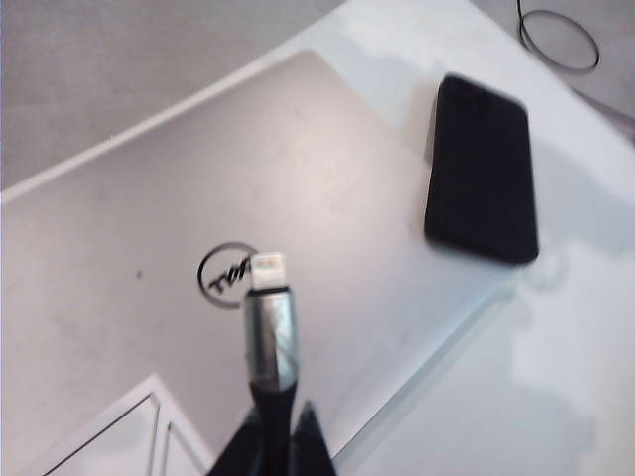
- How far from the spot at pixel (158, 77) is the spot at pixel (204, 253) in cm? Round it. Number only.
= 107
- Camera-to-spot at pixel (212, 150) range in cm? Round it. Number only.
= 30
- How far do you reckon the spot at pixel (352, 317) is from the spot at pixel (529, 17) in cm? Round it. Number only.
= 164
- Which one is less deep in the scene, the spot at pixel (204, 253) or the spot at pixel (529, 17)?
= spot at pixel (204, 253)
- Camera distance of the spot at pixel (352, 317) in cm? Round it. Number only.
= 27
